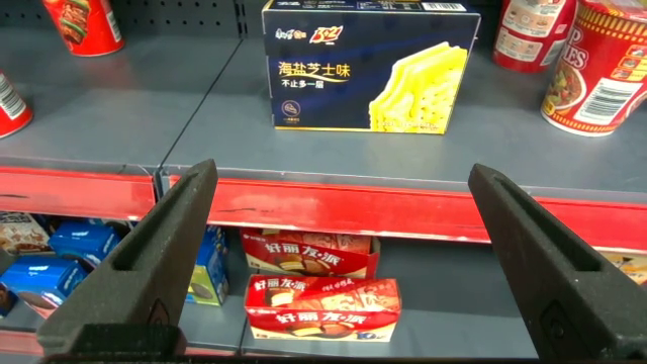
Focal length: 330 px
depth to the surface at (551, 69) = 43 cm
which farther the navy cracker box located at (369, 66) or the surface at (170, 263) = the navy cracker box located at (369, 66)
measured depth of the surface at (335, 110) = 31 cm
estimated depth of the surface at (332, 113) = 31 cm
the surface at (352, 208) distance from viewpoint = 27 cm
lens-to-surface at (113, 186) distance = 28 cm
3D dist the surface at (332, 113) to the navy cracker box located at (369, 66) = 5 cm
